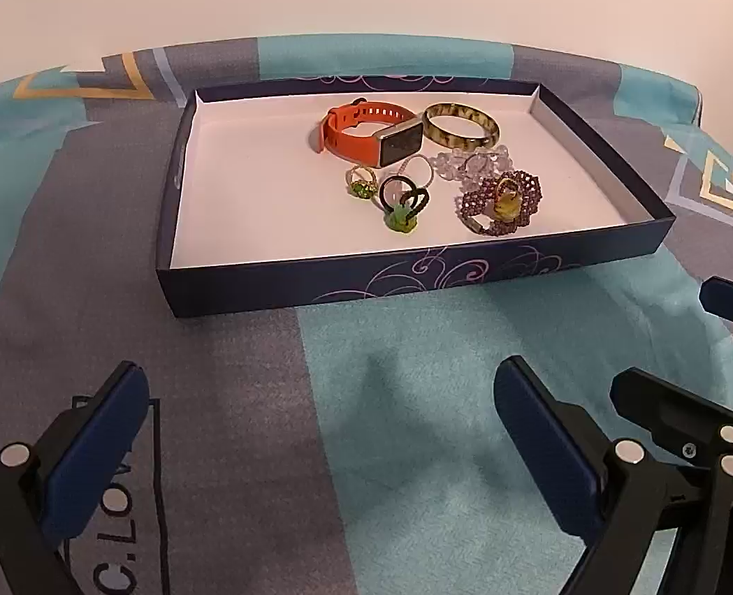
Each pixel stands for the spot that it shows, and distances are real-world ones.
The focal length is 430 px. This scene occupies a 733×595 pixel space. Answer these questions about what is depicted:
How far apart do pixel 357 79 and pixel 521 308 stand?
0.209m

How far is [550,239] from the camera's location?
199mm

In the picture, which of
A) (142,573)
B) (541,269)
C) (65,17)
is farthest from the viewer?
(65,17)

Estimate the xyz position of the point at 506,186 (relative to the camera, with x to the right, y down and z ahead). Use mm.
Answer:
(88, -66, 249)

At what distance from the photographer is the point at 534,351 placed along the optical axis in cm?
19.1

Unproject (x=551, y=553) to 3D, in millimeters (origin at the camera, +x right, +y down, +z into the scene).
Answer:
(72, 99, 132)

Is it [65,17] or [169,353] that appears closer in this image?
[169,353]

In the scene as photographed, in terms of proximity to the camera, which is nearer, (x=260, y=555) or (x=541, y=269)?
(x=260, y=555)

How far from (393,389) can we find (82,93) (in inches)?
14.17

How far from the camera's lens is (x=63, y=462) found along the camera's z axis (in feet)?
0.202

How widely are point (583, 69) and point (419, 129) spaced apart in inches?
11.32

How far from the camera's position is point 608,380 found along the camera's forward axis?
0.182 m

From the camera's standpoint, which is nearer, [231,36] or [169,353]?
[169,353]

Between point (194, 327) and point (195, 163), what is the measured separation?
0.129m

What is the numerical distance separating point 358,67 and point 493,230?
213mm

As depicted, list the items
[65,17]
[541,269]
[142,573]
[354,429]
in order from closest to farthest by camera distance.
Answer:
[142,573]
[354,429]
[541,269]
[65,17]

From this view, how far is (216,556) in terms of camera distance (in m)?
0.123

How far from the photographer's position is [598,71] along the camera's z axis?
1.309 feet

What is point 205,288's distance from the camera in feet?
0.562

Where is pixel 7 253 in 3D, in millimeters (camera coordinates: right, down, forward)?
(-213, -19, 189)

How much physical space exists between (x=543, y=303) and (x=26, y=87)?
1.459 feet

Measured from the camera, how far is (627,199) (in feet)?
0.856

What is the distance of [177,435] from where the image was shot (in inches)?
5.88
